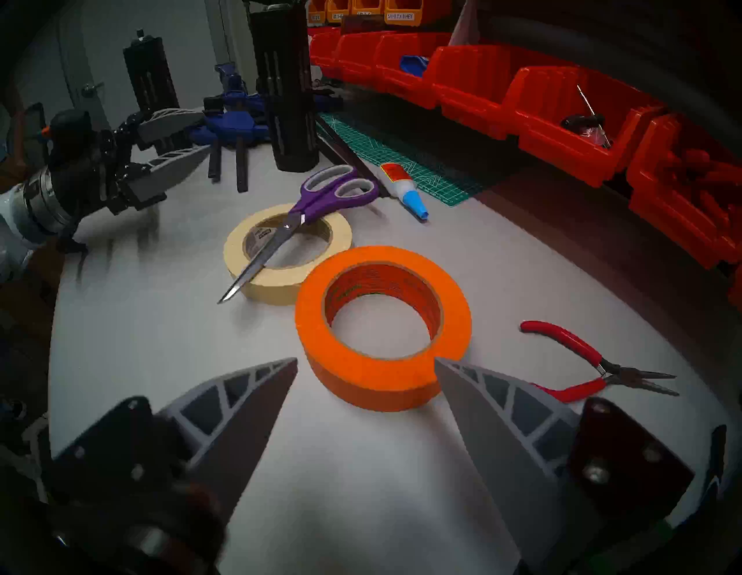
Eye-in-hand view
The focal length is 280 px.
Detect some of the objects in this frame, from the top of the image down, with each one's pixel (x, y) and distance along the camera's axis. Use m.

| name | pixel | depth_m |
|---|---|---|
| yellow plastic bin | [336, 10] | 0.501 |
| yellow plastic bin | [412, 13] | 0.352 |
| yellow plastic bin | [316, 13] | 0.535 |
| red plastic bin | [323, 46] | 0.440 |
| red plastic bin | [355, 53] | 0.390 |
| red plastic bin | [419, 91] | 0.301 |
| red plastic bin | [538, 98] | 0.221 |
| glue bottle | [399, 184] | 0.320 |
| purple-handled scissors | [334, 188] | 0.284 |
| green cutting mat | [451, 191] | 0.347 |
| beige masking tape roll | [278, 286] | 0.212 |
| red-handled pliers | [610, 373] | 0.181 |
| orange tape roll | [361, 380] | 0.150 |

